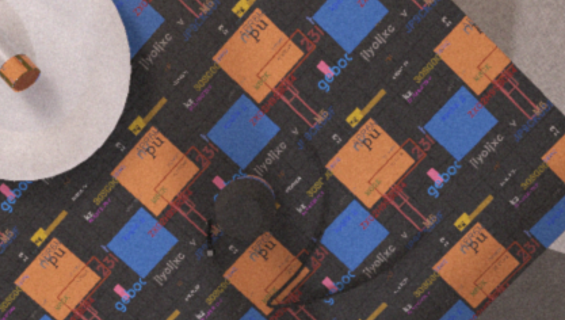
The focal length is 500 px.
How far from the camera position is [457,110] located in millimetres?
531

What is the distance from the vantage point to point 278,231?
0.526 m

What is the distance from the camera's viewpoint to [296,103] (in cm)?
52.7

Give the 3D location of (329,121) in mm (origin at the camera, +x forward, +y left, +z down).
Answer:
(528, -48, -38)

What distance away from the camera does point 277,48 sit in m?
0.526

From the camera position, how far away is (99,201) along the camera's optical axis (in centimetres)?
52.0

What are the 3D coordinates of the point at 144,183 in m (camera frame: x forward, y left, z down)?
(0.522, 0.146, 0.025)

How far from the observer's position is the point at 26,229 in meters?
0.518

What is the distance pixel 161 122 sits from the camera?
52.2cm

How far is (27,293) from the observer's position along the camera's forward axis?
517 mm
